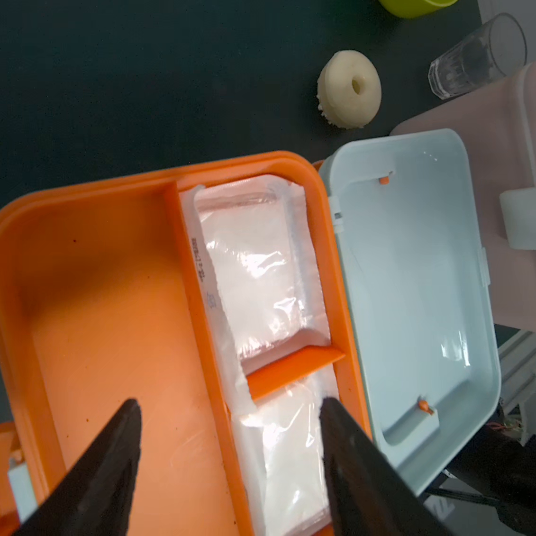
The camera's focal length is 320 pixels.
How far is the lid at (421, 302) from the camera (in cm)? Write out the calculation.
Physical size ≈ 22.1 cm
Edges: (388, 137), (452, 457)
Size in pixels = √((452 − 388)² + (457 − 137)²) = 326 px
Distance from the camera = focal length × physical size / size in pixels = 320 × 22.1 / 326 = 21.7 cm
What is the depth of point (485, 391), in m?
0.264
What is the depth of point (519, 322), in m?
0.283
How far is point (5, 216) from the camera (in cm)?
11.5
